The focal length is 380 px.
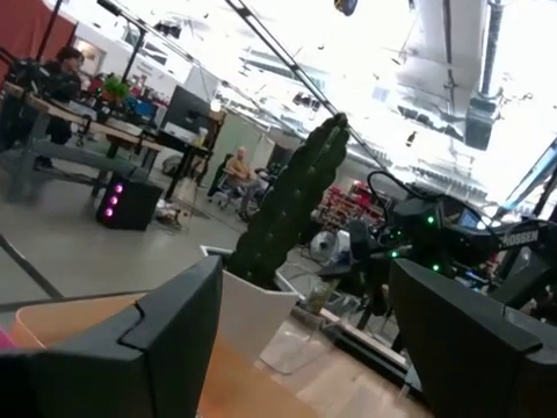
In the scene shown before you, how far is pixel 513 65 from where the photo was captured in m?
3.419

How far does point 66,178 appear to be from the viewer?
3549 millimetres

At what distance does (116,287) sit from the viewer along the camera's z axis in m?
2.363

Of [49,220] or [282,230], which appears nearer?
[282,230]

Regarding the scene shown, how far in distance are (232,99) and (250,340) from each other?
16.026 ft

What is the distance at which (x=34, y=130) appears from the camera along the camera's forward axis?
9.405 ft

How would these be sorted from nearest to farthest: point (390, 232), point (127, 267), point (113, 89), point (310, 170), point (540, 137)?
point (310, 170)
point (390, 232)
point (127, 267)
point (113, 89)
point (540, 137)

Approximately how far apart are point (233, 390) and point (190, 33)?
506.6cm

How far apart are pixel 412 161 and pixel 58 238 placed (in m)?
3.988

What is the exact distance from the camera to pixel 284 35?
4608 millimetres

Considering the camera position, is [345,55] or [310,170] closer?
[310,170]

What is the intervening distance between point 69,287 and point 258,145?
323.6cm

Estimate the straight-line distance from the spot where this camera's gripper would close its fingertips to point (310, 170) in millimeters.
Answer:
346

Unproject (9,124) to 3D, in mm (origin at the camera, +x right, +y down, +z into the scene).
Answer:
(-2304, -721, 3210)

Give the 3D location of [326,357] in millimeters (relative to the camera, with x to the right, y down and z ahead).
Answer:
(91, 279, 703)

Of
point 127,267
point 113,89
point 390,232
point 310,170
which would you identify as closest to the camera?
point 310,170

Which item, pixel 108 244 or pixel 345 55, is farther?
pixel 345 55

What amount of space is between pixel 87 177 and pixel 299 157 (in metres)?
3.742

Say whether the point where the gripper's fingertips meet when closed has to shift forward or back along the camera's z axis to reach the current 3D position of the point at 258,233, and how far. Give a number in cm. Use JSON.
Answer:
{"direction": "forward", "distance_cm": 36.1}

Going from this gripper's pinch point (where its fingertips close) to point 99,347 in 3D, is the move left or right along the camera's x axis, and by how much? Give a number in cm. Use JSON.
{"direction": "left", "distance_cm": 3.9}

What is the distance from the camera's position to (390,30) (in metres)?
3.738

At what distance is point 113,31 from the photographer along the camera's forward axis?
4015 mm

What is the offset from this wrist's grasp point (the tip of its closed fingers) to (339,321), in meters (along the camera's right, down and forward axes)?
(0.126, 0.230, 0.727)

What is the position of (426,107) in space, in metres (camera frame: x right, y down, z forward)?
(1.767, -1.211, 4.471)

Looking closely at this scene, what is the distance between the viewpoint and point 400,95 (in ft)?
14.935

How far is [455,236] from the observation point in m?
0.602

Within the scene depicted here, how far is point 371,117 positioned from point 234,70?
1.885 metres
